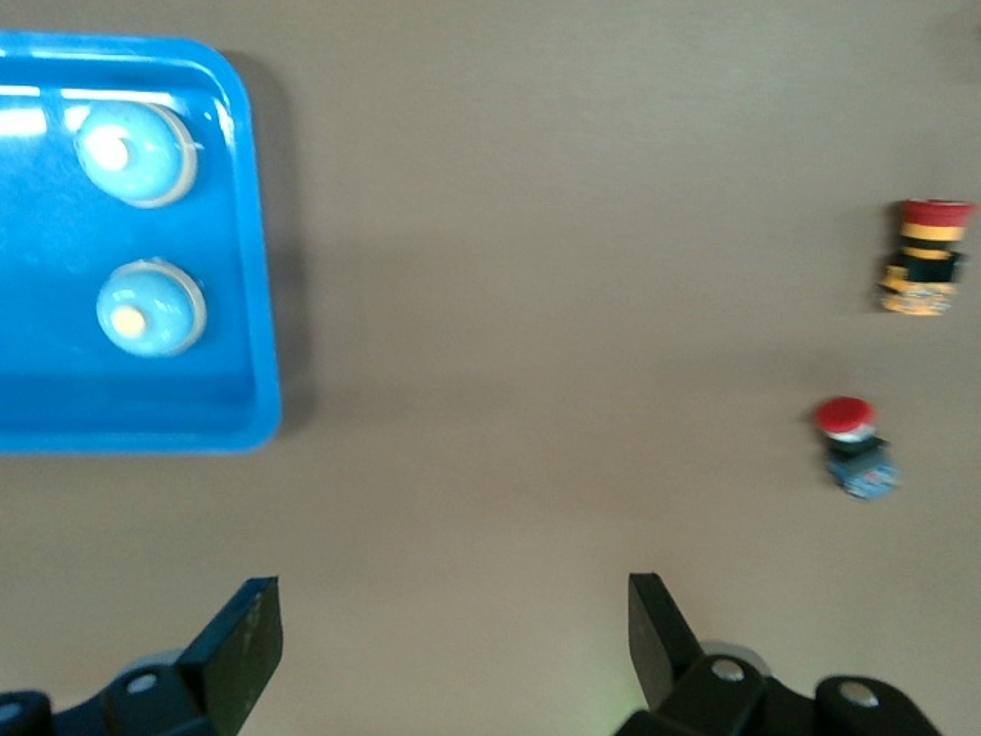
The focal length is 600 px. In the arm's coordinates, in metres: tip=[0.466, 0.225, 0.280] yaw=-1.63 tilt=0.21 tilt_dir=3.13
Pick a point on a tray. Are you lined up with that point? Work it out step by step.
Tray: at (77, 394)
Where the gripper would land: (471, 329)
Error right in the image ≈ -0.292 m
Error up in the image ≈ -0.044 m
Image right, in the arm's axes = (cos(yaw), sin(yaw)) = (cos(-1.63), sin(-1.63)) = (-0.059, -0.998)
Image up, in the arm's axes = (-sin(yaw), cos(yaw)) = (0.998, -0.059)
Move = error right × image right + error up × image up = -0.292 × (-0.059, -0.998) + (-0.044) × (0.998, -0.059) = (-0.027, 0.294) m
New position = tip + move = (0.466, 0.225) + (-0.027, 0.294) = (0.439, 0.519) m
Distance to move = √((-0.027)² + 0.294²) = 0.295 m
Lined up (within 0.02 m)? 0.295 ≥ 0.02, so no
